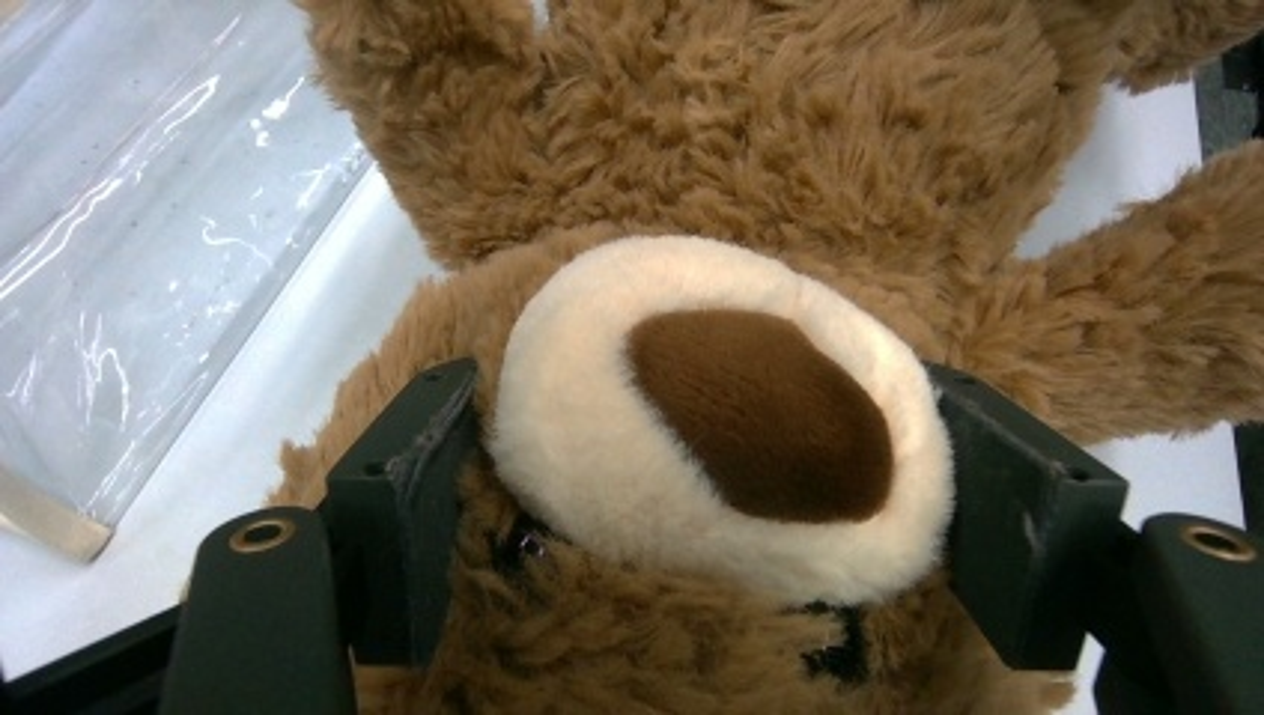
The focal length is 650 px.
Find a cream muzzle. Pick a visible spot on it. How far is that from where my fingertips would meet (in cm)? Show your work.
Where the fingertips would meet: pixel (687, 400), depth ≈ 11.4 cm
Cream muzzle: pixel (716, 433), depth ≈ 8.2 cm
Forward = object depth - fingertip depth = 8.2 - 11.4 = -3.2 cm
Right of the fingertips ≈ 0.1 cm
Down from the fingertips ≈ 0.2 cm
Total distance = √(forward² + right² + down²) = √((-3.2)² + 0.1² + 0.2²) = 3.2 cm
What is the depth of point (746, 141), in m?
0.138
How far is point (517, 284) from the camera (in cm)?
12.1
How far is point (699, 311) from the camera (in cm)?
9.1
